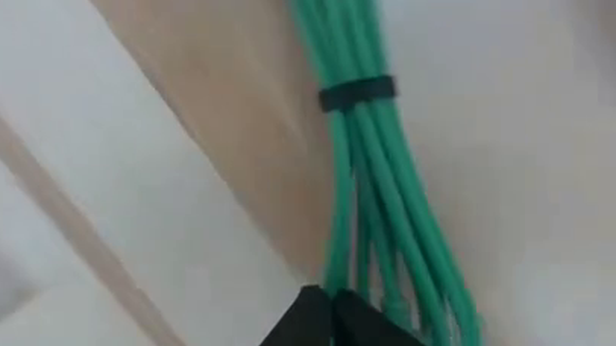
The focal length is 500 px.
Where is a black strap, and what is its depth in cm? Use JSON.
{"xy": [345, 94], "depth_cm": 10.8}
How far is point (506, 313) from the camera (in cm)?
13.5
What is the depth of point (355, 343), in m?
0.079
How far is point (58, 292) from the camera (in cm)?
15.5
